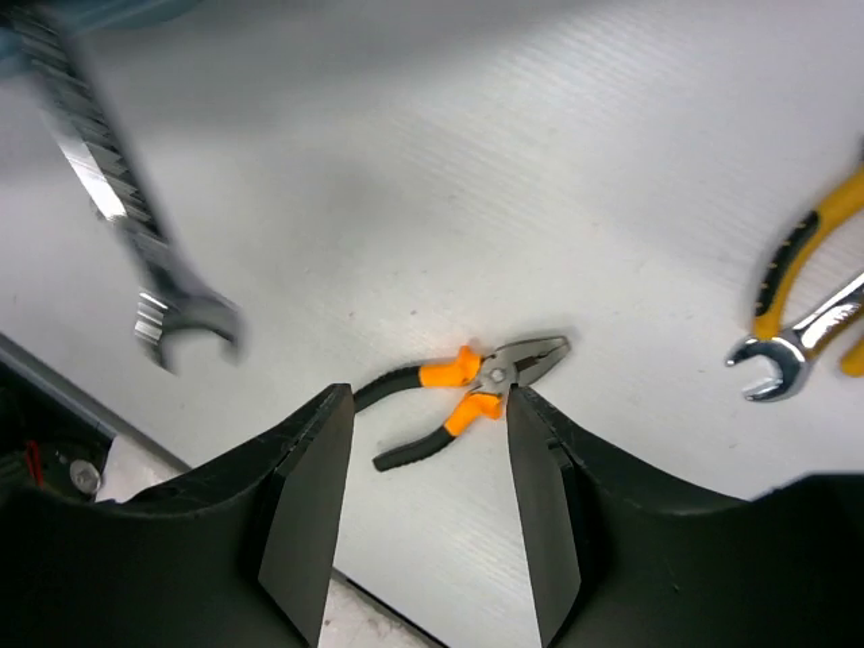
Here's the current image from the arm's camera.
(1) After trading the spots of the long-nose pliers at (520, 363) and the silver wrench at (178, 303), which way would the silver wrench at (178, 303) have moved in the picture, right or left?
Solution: right
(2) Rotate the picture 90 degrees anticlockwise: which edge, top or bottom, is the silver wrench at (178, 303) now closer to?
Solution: bottom
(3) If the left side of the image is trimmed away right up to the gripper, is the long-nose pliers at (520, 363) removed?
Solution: no
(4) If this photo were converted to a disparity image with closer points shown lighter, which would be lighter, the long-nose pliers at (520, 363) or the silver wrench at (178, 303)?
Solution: the silver wrench
